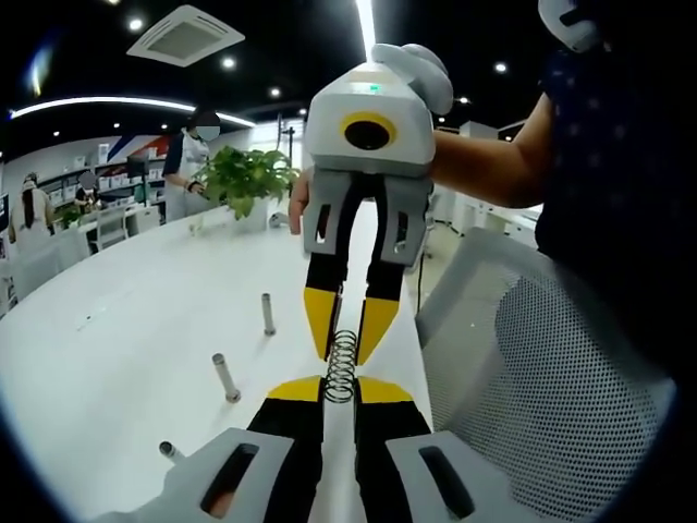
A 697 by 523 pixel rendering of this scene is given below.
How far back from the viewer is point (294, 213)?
16.3 centimetres

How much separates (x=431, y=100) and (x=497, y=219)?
139.83 inches

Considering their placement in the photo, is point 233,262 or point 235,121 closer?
point 233,262

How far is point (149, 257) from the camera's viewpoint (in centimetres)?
52.1

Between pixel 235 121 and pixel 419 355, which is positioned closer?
pixel 419 355

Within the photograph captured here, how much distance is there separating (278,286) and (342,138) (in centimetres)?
34.8

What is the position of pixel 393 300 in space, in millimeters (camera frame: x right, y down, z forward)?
(30, 18, 136)

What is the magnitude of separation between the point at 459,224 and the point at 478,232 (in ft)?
14.568

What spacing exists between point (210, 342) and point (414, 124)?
0.316 metres

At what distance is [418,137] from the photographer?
10.3cm

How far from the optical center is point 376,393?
0.272 feet

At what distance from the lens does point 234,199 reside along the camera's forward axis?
0.707 metres

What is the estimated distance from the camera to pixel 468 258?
0.285 metres

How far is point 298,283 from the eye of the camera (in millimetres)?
433

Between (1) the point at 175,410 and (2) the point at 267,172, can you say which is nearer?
(1) the point at 175,410

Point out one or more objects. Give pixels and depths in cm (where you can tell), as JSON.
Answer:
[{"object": "spring", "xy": [340, 365], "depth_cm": 13.8}, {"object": "grey mesh chair", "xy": [545, 381]}]

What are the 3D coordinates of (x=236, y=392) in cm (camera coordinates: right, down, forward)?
(-10.8, 12.3, 18.9)

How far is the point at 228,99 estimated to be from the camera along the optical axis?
125.07 inches
